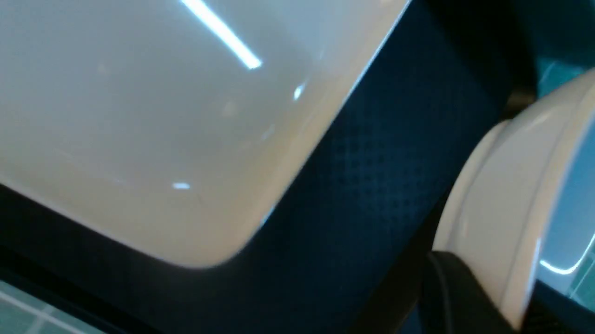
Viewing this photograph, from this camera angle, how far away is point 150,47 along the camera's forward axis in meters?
0.203

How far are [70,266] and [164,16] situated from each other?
0.455 ft

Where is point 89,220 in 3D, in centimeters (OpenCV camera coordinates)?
(-10.7, 2.3, 21.0)

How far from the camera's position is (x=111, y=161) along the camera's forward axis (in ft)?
0.692

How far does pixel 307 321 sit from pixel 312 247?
0.054 m

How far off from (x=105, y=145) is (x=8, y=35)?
0.061 metres

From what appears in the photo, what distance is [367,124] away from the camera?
0.890ft

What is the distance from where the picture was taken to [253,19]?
215 mm

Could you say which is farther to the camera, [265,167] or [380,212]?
[380,212]

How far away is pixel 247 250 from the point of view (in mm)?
262

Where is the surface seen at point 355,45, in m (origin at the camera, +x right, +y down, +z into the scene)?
(0.027, -0.071, 0.232)

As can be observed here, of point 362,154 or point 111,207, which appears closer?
point 111,207

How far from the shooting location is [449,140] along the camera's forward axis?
0.984 ft

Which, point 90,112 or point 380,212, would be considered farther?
point 380,212

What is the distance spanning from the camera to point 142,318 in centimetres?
24.5

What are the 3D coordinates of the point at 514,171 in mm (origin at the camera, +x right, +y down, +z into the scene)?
(52, -1, 106)

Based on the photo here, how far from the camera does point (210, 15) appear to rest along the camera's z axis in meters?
0.209

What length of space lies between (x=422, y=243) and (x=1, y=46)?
10.72 inches

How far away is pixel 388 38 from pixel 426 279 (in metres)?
0.191

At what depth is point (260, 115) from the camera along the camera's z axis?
0.759ft

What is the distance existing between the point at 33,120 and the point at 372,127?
186mm
